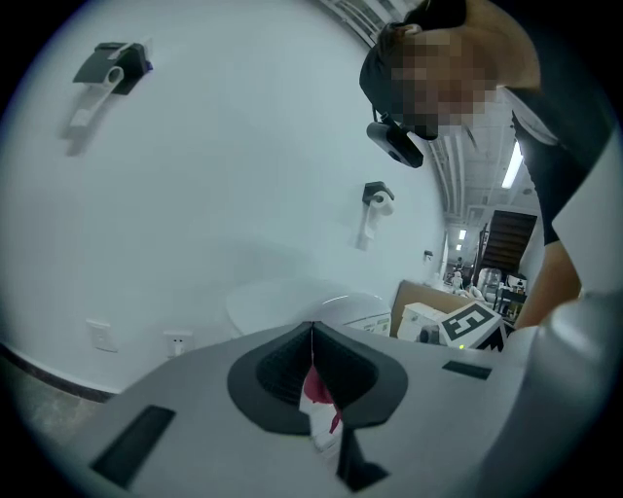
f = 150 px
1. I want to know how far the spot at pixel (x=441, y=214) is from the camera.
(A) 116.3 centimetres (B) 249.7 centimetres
B
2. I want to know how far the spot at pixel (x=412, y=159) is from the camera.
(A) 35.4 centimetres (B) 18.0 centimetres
B
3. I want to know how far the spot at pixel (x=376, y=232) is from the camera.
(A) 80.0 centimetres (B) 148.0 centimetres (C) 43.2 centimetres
A
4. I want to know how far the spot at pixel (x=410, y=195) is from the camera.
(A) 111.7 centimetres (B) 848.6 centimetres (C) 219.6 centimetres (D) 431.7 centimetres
A
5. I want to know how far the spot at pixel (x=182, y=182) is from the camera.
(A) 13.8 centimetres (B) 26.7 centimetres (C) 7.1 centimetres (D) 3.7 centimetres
B
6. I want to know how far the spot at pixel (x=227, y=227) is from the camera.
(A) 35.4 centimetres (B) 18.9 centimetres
A
